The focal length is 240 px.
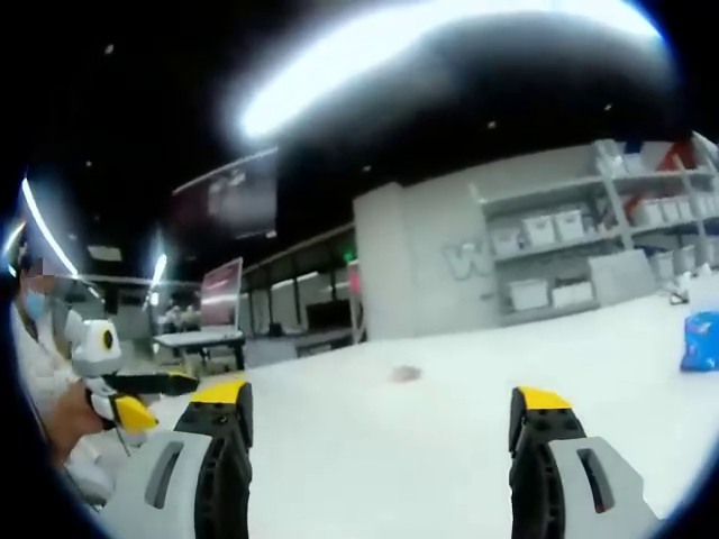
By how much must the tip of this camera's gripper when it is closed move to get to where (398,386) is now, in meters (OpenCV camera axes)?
(0.036, 0.168, 0.330)

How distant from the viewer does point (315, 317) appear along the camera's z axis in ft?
11.59

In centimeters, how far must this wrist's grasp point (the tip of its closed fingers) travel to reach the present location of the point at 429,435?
18.3

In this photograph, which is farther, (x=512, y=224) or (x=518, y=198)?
(x=512, y=224)

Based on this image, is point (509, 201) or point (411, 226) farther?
point (411, 226)

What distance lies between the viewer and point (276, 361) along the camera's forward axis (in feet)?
7.46

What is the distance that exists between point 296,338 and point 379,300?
46.40 inches

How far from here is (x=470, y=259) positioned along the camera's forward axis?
2.75 m

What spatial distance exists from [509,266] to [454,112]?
1.87 metres

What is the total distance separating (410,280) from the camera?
9.403 ft

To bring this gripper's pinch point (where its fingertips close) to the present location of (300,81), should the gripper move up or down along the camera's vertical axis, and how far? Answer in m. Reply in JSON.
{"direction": "up", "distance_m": 1.608}

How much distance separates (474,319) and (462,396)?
100.96 inches

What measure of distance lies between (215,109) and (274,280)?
137.89 inches

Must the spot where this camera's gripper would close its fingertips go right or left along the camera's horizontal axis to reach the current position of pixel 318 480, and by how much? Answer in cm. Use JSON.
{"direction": "left", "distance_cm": 6.6}

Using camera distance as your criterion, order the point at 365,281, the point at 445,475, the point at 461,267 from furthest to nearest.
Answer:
the point at 365,281 > the point at 461,267 > the point at 445,475

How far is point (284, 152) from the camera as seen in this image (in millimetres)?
2393

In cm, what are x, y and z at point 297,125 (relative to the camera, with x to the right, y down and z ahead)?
(-82.9, -163.8, 203.4)

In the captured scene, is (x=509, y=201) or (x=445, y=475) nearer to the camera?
(x=445, y=475)

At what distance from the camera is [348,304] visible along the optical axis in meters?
3.24

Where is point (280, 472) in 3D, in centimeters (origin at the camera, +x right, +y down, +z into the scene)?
(-9.8, 19.9, 17.0)

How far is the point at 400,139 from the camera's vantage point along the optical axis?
2.45m

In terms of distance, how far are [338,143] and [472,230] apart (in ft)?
6.37

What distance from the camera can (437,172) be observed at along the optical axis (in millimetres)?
2983

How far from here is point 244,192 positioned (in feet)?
2.33

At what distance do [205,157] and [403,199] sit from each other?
270.6cm

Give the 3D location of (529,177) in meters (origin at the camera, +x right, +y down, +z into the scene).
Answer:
(1.986, -1.309, 2.385)

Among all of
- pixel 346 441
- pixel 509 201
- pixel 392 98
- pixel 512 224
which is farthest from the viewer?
pixel 512 224
